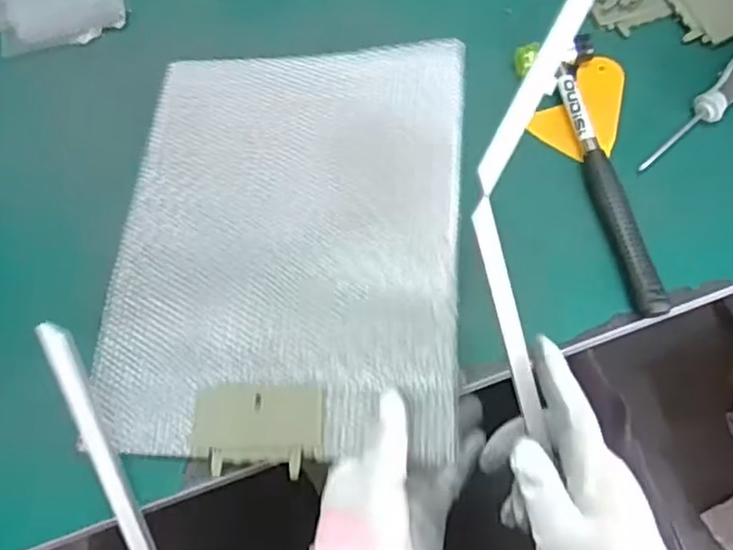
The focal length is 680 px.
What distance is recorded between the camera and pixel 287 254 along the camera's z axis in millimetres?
499

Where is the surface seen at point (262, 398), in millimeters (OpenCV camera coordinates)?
(-67, 80, 442)

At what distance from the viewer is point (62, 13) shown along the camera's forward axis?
1.945 ft

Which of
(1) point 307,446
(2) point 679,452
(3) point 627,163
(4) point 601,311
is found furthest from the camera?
(2) point 679,452

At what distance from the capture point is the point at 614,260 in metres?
0.489

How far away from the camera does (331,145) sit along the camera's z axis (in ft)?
1.747

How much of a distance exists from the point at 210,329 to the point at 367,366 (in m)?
0.120

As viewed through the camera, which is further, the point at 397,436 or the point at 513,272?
the point at 513,272

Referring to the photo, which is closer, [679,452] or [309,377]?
[309,377]

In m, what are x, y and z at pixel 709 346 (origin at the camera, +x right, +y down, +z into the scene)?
(0.590, 0.122, 1.171)

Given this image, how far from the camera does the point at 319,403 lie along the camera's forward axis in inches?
17.01

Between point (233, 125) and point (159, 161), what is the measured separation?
0.216 feet

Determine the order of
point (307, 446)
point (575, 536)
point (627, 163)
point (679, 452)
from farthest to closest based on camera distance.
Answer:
point (679, 452) → point (627, 163) → point (307, 446) → point (575, 536)

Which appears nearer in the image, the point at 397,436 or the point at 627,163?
the point at 397,436

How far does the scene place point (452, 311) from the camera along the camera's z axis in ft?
1.429

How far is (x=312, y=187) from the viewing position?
0.520 meters

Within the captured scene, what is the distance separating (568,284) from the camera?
19.43 inches

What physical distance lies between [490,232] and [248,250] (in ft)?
0.647

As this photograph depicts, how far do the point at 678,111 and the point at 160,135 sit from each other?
0.425 meters

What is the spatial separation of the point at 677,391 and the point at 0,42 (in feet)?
3.642

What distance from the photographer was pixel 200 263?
504mm

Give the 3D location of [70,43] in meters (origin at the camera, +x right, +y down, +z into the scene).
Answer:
(-0.261, -0.204, 0.600)

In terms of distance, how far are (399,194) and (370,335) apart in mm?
109
